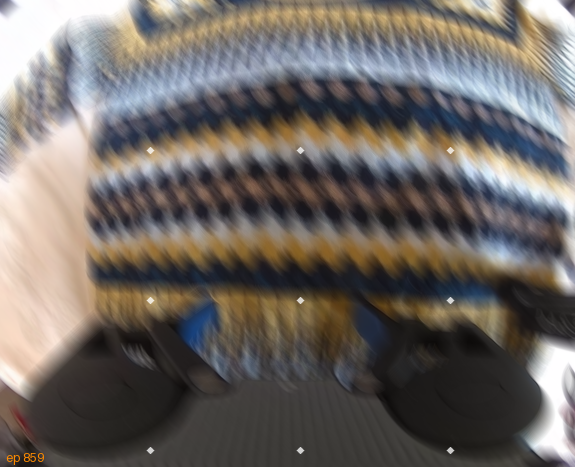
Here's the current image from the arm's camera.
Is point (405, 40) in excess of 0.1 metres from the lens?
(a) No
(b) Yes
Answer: b
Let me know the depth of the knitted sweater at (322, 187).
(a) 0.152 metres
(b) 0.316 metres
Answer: a
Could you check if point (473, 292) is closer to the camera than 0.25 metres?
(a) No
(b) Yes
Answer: b
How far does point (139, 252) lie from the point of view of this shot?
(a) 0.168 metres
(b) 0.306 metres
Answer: a
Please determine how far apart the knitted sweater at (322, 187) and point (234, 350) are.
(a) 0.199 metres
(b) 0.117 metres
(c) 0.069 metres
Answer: b
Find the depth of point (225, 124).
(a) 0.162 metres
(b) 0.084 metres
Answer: a
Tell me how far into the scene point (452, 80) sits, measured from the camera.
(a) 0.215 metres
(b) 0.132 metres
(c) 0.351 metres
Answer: b
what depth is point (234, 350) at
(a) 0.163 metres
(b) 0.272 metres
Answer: a
